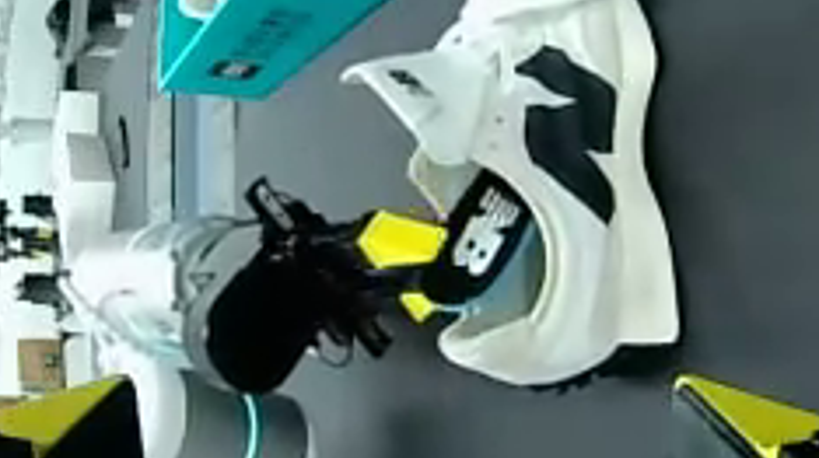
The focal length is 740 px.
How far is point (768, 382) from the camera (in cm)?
31.8
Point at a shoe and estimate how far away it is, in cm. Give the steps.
Pixel: (530, 103)
Opposite edges: (417, 187), (645, 106)
Size in pixels = sqrt((645 - 417)^2 + (187 - 106)^2) = 242 px
Actual size: about 13.4 cm
Distance = focal length * actual size / size in pixels = 740 * 13.4 / 242 = 41.0 cm
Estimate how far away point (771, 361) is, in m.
0.318
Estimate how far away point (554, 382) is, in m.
0.391
